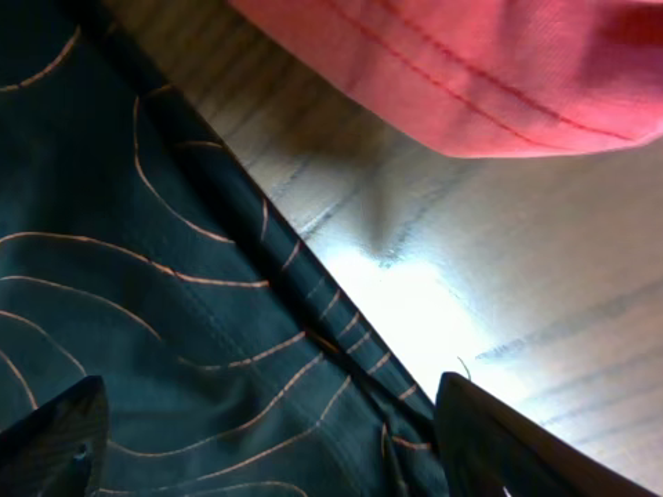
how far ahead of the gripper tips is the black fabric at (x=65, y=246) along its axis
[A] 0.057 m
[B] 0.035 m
[B]
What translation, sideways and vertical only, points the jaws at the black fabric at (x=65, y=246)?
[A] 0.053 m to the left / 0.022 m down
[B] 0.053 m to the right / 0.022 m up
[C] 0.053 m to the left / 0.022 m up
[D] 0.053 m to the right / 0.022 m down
[C]
